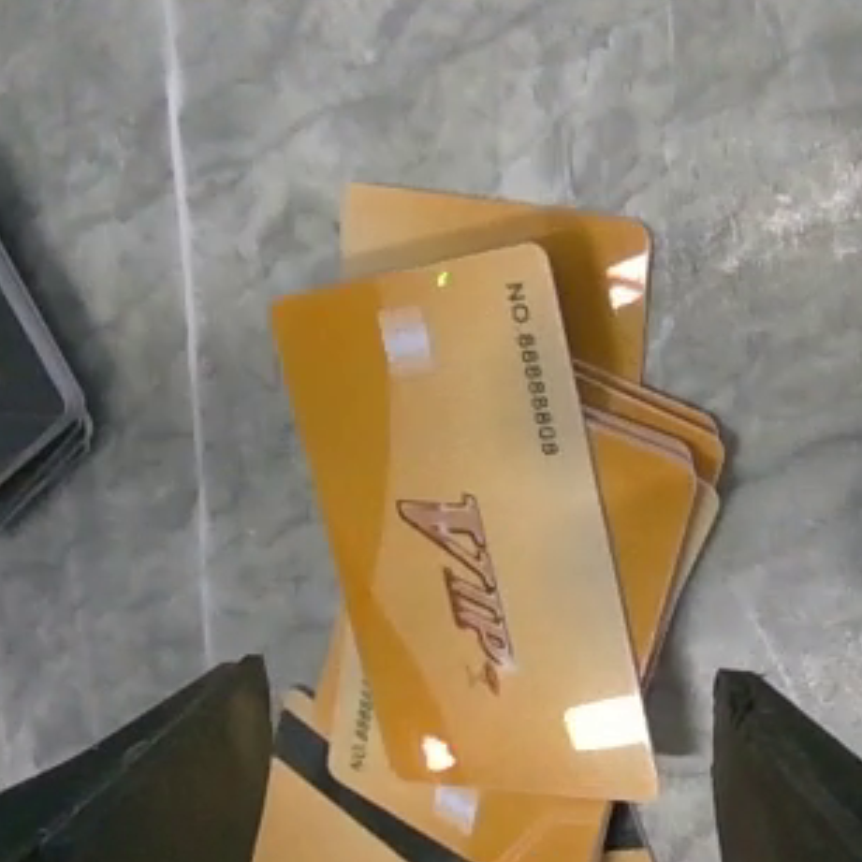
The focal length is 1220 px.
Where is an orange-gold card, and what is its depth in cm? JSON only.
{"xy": [422, 352], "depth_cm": 18.3}
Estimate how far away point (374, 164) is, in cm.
18.6
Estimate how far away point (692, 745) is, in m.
0.190
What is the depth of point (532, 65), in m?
0.167
